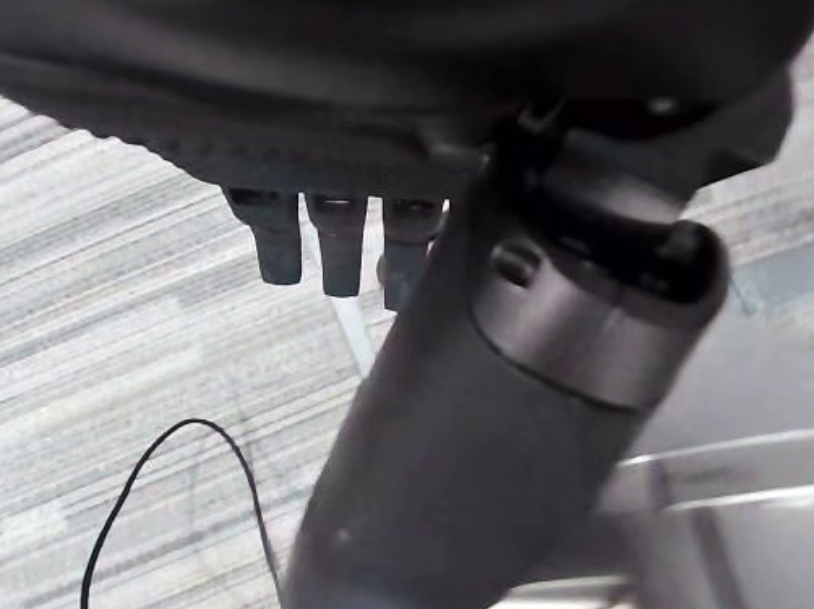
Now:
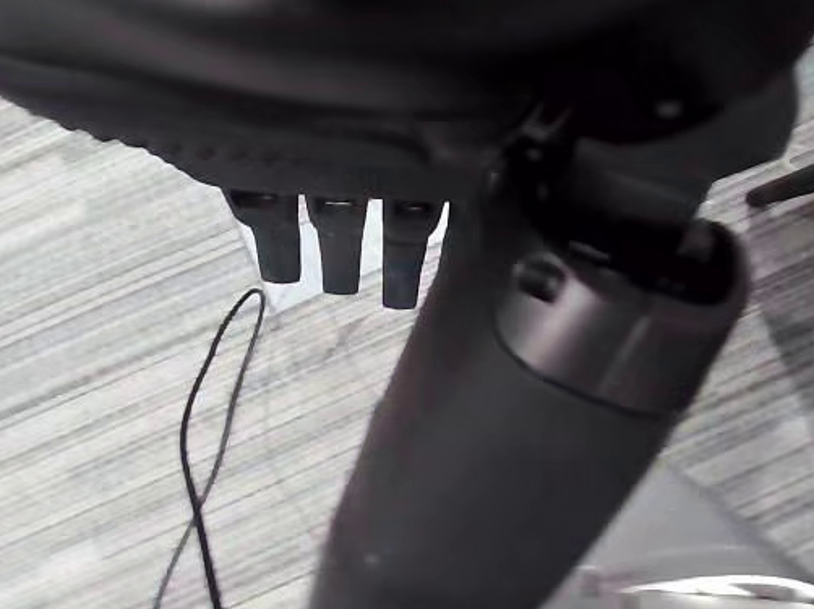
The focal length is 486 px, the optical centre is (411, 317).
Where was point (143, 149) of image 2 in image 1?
on the gripper
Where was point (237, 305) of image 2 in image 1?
moved
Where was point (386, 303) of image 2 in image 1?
on the gripper
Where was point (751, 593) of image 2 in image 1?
out of view
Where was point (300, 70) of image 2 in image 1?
on the gripper
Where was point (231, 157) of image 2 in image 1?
on the gripper
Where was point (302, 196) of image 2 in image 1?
on the gripper
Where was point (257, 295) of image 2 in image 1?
moved
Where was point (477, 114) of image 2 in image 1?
on the gripper
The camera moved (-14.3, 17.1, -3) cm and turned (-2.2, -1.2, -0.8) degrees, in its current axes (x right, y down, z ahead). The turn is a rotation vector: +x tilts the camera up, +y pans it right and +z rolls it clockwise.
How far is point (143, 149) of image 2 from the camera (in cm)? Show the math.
Match in image 1: it moves with the camera, so can't triangulate
Estimated depth ≈ 5.8 cm
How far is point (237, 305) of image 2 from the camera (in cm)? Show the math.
Match in image 1: it moved, so can't triangulate
Estimated depth ≈ 6.2 cm
